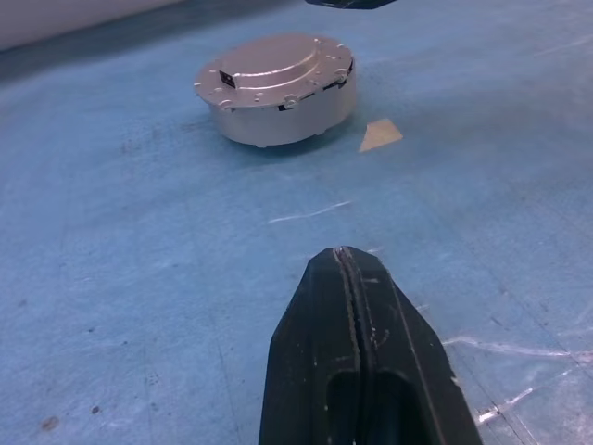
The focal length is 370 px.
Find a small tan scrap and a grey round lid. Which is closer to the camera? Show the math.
Small tan scrap: at (382, 132), depth ≈ 22.5 cm
Grey round lid: at (272, 71), depth ≈ 19.8 cm
Comparison: 19.8 < 22.5
Answer: grey round lid
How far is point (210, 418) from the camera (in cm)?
12.3
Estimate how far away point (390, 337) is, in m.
0.064
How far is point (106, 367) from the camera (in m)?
0.143
